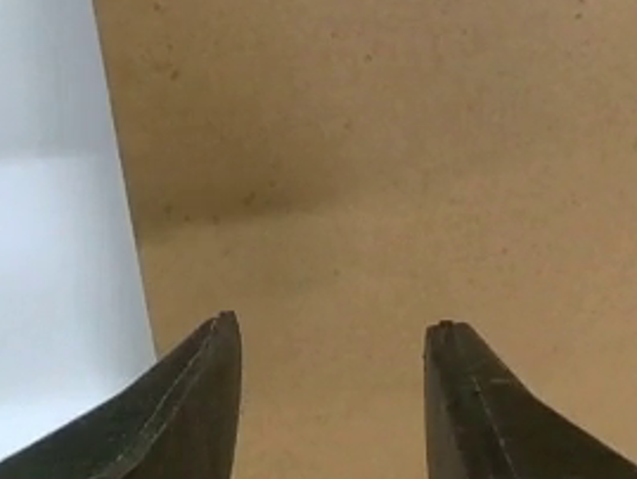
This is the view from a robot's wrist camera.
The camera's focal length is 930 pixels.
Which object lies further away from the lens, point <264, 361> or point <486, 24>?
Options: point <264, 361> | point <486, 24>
point <264, 361>
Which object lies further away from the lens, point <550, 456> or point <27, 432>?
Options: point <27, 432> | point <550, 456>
point <27, 432>
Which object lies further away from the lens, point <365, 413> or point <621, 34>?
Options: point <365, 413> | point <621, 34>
point <365, 413>
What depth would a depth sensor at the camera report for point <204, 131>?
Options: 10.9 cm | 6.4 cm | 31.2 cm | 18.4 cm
18.4 cm
